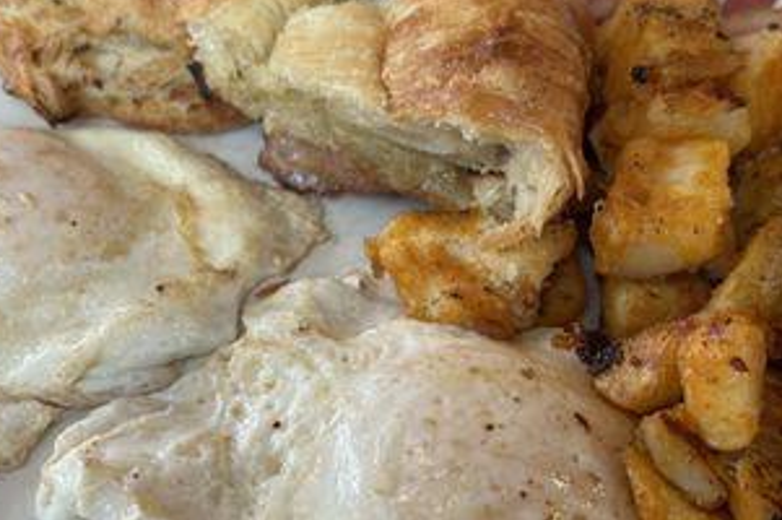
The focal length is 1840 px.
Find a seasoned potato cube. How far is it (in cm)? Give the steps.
Pixel: (468, 269)
Opposite edges: (367, 253), (544, 282)
Apparent size = sqrt((544 - 367)^2 + (282 - 253)^2) = 179 px
Physical size: about 3.2 cm
Distance = focal length * physical size / apparent size = 1840 * 3.2 / 179 = 32.9 cm
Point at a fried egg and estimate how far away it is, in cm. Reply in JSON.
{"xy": [391, 513], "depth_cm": 29.2}
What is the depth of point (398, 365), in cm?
31.2
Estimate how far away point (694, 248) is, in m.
0.312
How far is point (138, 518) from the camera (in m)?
0.293
